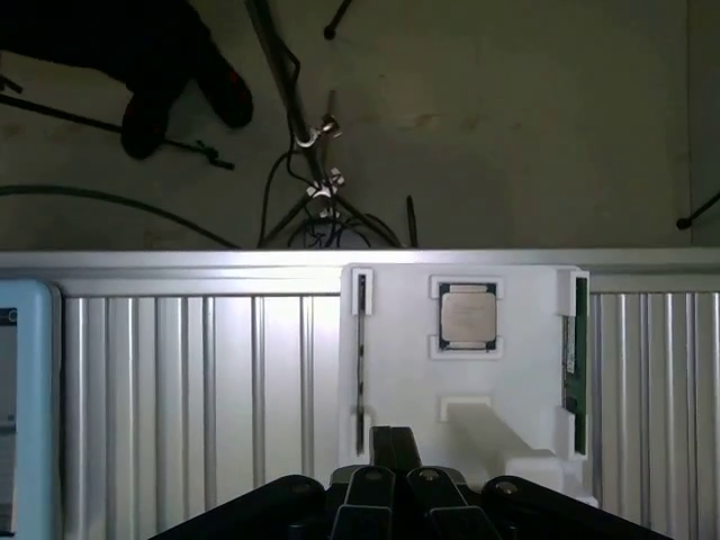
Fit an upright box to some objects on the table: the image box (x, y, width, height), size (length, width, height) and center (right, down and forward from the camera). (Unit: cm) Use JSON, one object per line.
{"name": "white plastic tray", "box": [339, 264, 248, 234], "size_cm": [19.0, 17.2, 14.9], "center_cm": [8.1, 8.1, 28.5]}

